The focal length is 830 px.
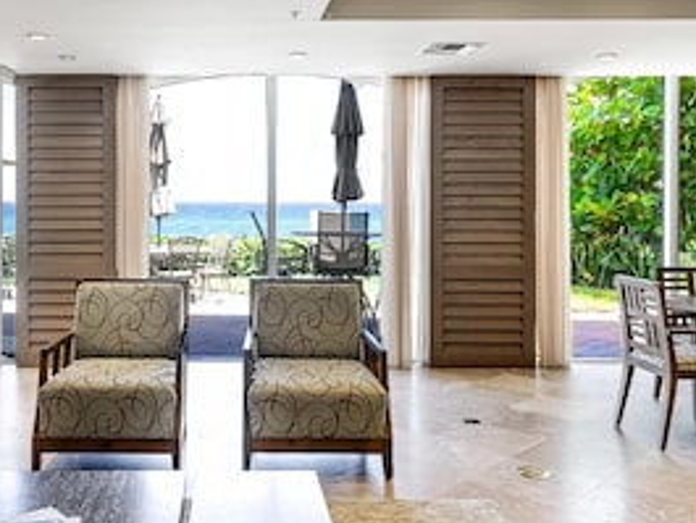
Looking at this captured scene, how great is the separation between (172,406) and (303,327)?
1.00 meters

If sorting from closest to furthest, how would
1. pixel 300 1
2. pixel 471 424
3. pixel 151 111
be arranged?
pixel 300 1, pixel 471 424, pixel 151 111

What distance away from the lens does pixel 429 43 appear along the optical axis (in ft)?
18.0

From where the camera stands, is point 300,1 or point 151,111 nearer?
point 300,1

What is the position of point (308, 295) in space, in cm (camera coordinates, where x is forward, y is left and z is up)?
(469, 24, -18)

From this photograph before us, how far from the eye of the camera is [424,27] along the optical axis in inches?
197

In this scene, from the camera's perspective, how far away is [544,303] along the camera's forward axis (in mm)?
7120

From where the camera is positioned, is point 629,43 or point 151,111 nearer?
point 629,43

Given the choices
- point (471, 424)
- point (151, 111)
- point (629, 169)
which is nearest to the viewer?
point (471, 424)

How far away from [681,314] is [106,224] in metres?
4.09

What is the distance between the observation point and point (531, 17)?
4894 millimetres

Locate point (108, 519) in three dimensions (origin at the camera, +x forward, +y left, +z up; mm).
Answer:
(2397, 699, -743)

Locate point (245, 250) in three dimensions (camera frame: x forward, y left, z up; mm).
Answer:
(9597, 1214, 132)

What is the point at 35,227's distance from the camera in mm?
6390

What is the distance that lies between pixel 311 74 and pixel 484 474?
3.66m

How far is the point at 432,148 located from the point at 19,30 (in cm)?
349

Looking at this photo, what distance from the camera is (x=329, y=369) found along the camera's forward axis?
4298 millimetres

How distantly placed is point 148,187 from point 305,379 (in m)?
3.16

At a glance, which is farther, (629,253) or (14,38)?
(629,253)

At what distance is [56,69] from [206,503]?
14.9 feet

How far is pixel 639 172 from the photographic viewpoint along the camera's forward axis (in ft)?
25.8

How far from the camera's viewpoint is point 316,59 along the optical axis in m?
6.00

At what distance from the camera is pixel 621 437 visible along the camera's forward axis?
5042 millimetres
